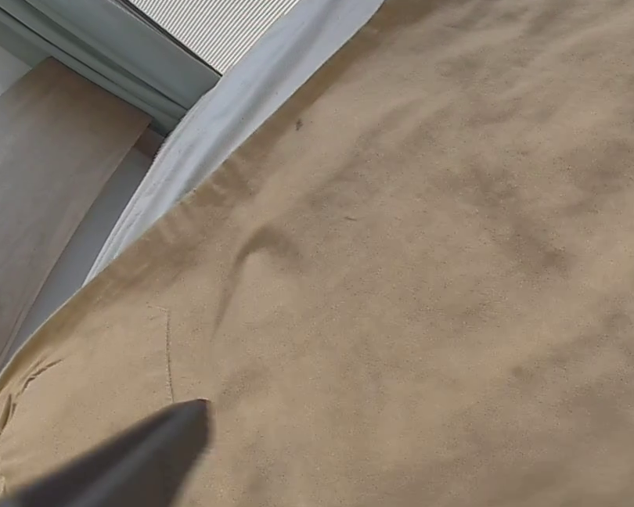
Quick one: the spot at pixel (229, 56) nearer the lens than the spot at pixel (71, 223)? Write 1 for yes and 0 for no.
0
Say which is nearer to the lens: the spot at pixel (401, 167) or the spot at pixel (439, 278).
the spot at pixel (439, 278)
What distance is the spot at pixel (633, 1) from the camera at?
approx. 3.2 in
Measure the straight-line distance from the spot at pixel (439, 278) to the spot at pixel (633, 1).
approx. 3.9 in
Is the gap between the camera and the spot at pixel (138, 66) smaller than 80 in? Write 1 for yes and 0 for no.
1
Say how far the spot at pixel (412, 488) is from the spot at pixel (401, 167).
approx. 4.0 in
